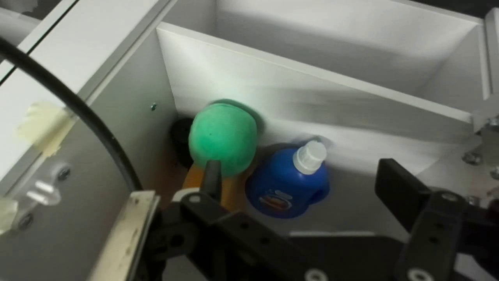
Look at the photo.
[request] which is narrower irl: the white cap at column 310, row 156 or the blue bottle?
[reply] white cap
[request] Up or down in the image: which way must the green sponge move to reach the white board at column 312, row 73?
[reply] up
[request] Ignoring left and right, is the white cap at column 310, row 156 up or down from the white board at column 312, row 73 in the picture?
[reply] down
